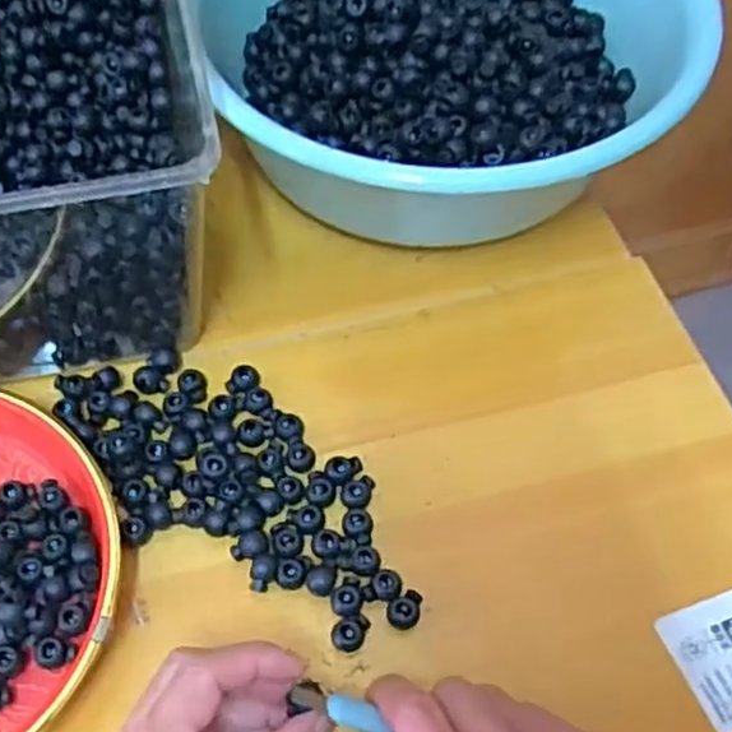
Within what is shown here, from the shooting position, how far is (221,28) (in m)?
0.546

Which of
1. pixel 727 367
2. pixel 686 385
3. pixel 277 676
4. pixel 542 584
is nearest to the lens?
pixel 277 676

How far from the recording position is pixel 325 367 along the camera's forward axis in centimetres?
48.4

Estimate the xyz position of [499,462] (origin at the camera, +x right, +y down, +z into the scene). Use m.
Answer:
(0.068, 0.052, 0.452)

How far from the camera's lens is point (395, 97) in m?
0.513

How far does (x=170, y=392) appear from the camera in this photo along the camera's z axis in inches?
18.12

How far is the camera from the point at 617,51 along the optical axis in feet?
1.860

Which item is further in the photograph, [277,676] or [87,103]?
[87,103]

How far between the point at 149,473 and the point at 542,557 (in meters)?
0.203

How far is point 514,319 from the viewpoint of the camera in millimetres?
497

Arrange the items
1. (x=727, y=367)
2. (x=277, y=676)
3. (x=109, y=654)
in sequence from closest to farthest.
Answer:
(x=277, y=676), (x=109, y=654), (x=727, y=367)

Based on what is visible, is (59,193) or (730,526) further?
(730,526)

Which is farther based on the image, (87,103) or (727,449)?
(87,103)

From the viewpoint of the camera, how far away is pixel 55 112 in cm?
51.3

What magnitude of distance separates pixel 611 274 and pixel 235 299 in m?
0.214

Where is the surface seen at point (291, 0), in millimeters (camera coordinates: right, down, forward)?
(-49, -222, 574)

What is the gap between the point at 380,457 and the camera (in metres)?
0.449

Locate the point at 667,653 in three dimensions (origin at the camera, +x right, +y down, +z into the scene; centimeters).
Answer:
(14.1, 13.6, 40.3)

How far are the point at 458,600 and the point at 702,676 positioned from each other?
0.378 ft

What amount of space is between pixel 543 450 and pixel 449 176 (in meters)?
0.155

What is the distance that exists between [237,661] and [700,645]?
8.83 inches

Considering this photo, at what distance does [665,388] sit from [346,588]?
0.201 meters

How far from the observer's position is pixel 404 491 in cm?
44.1
